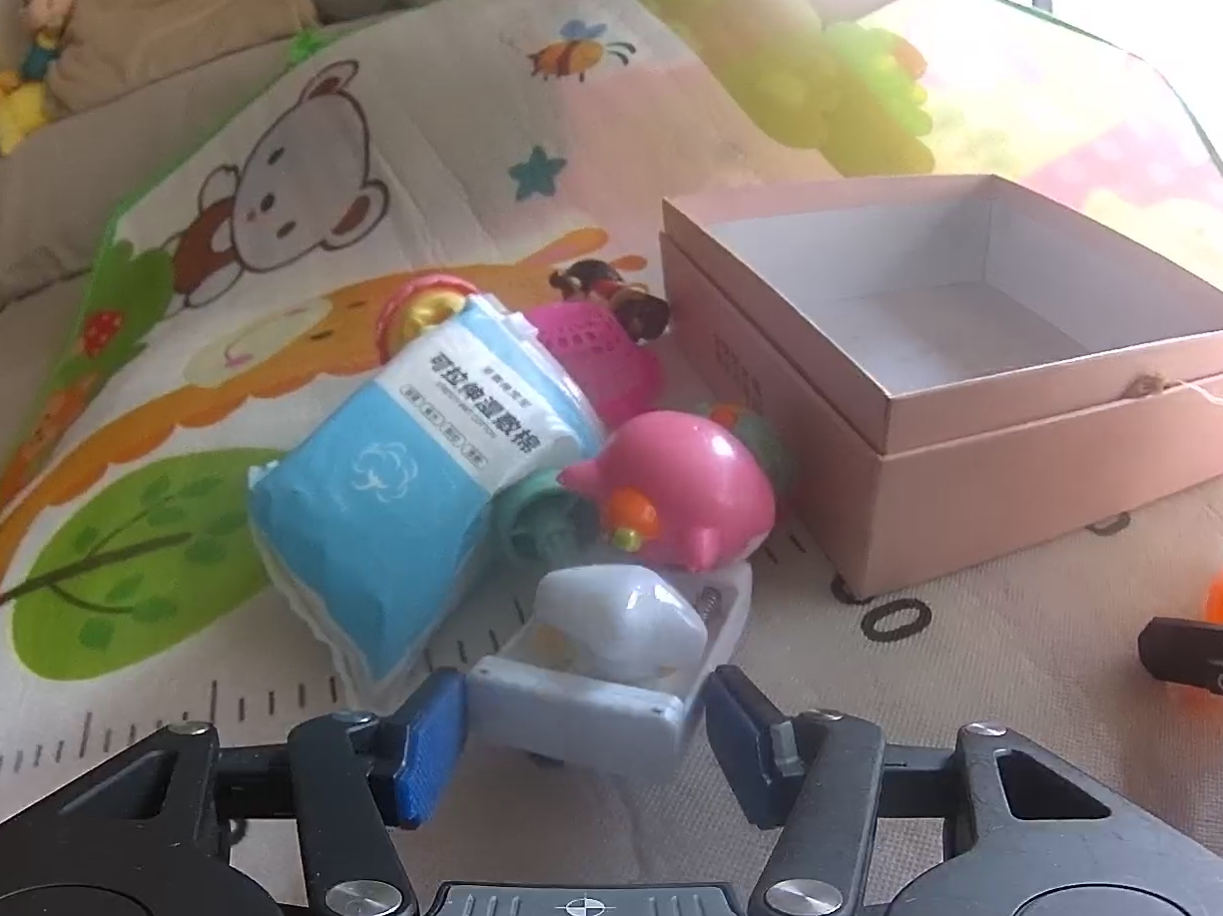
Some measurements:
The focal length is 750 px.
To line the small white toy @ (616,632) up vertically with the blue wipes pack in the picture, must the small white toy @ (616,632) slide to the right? No
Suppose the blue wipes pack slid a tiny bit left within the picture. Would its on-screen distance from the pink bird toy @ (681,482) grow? Yes
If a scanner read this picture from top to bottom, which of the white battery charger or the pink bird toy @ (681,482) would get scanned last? The white battery charger
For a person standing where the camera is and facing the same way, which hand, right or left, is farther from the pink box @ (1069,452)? Left
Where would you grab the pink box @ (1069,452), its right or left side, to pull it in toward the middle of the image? Left
